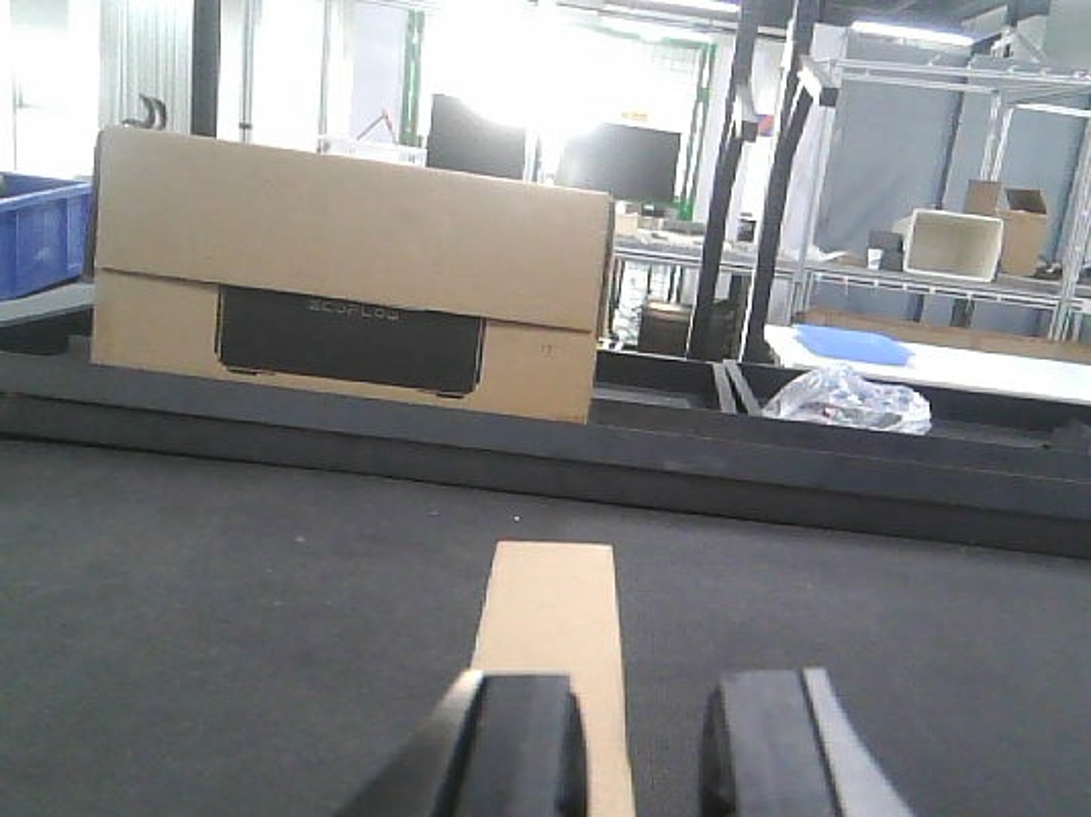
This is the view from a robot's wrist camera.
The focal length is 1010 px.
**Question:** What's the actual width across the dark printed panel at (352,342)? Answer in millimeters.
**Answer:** roughly 74 millimeters

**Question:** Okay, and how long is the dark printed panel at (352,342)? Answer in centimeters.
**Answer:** That's around 24.9 centimeters.

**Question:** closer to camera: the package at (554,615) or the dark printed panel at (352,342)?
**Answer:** The package is in front.

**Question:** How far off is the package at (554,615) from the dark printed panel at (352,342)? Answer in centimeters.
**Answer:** Best guess: 66.7 centimeters.

